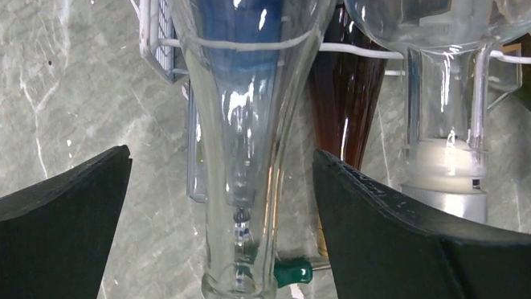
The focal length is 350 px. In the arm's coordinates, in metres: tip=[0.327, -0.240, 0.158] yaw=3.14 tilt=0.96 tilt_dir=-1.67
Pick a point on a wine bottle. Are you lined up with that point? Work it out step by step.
Wine bottle: at (345, 76)
Where the gripper would land if it went straight down: (220, 156)
Offset right in the picture ~ 0.097 m
Offset up in the picture ~ 0.053 m
Picture right, in the arm's axes = (cos(yaw), sin(yaw)) = (cos(3.14), sin(3.14)) = (-1.000, 0.002)
Picture up, in the arm's axes = (-sin(yaw), cos(yaw)) = (-0.002, -1.000)
Move = offset right * picture right + offset up * picture up = 0.097 * (-1.000, 0.002) + 0.053 * (-0.002, -1.000) = (-0.097, -0.053) m
New position = tip + move = (0.327, -0.240) + (-0.097, -0.053) = (0.230, -0.293) m
Length of the move = sqrt((-0.097)**2 + (-0.053)**2) = 0.111 m
Lined up (within 0.02 m)? 0.111 >= 0.02, so no
